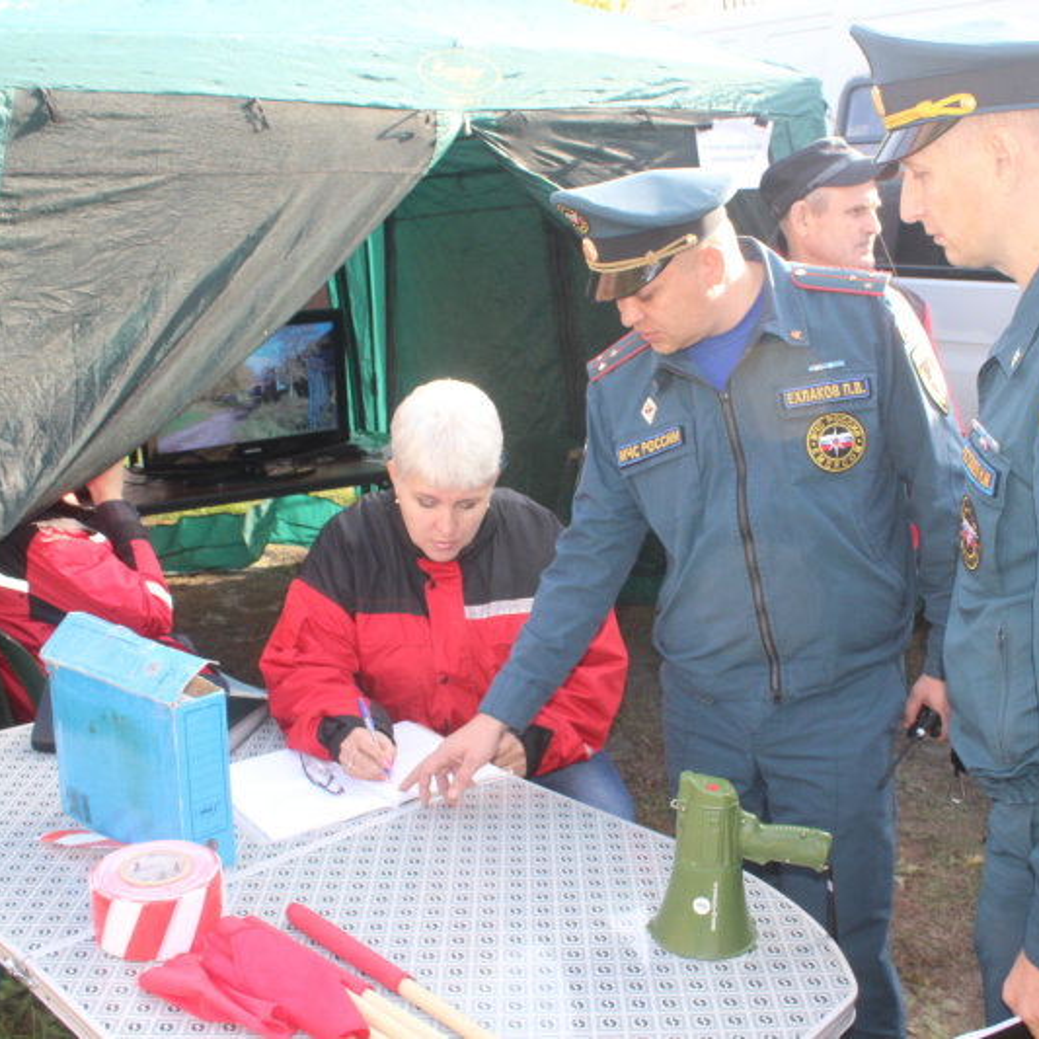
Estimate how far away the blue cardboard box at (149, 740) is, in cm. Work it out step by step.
Endpoints: (121, 626), (123, 843)
Physical size ~ 28.4 cm
Size in the image = sqrt((123 - 121)**2 + (843 - 626)**2) = 217 px
Focal length ~ 1240 px
Depth = focal length * physical size / size in the image = 1240 * 28.4 / 217 = 162.3 cm
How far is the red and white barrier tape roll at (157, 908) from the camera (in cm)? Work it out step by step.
Endpoints: (90, 899), (225, 899)
Physical size ~ 15.2 cm
Size in the image = 225 - 90 = 135 px
Depth = focal length * physical size / size in the image = 1240 * 15.2 / 135 = 139.6 cm
